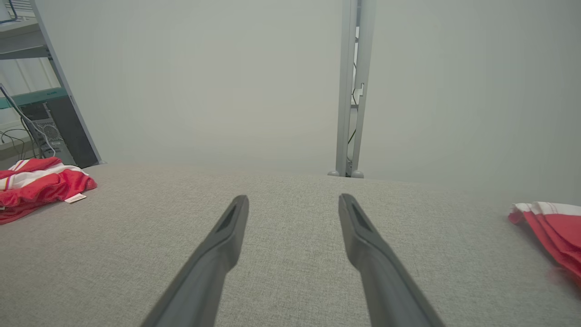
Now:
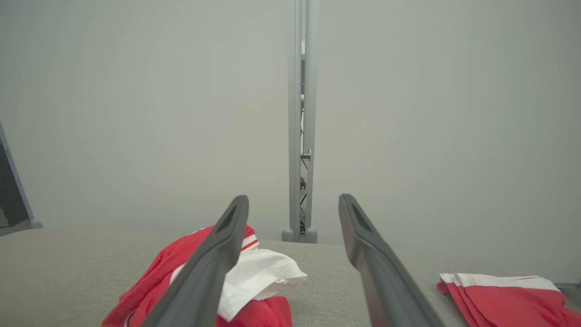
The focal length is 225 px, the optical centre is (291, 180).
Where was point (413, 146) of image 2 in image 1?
[485, 78]
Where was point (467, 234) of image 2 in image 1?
[532, 182]
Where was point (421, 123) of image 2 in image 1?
[499, 49]
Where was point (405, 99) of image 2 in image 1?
[483, 19]
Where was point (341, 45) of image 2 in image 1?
out of view
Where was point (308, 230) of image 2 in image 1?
[355, 172]
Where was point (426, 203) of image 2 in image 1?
[491, 145]
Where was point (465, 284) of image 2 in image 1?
[545, 212]
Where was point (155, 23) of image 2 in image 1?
out of view
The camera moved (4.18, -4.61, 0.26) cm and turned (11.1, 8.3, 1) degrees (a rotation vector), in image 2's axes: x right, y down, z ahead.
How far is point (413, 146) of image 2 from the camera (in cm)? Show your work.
In image 1: (485, 78)
Lens distortion: too large to triangulate
Depth ≈ 61.8 cm
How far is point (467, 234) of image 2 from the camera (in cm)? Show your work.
In image 1: (532, 182)
Lens distortion: too large to triangulate
Depth ≈ 67.7 cm
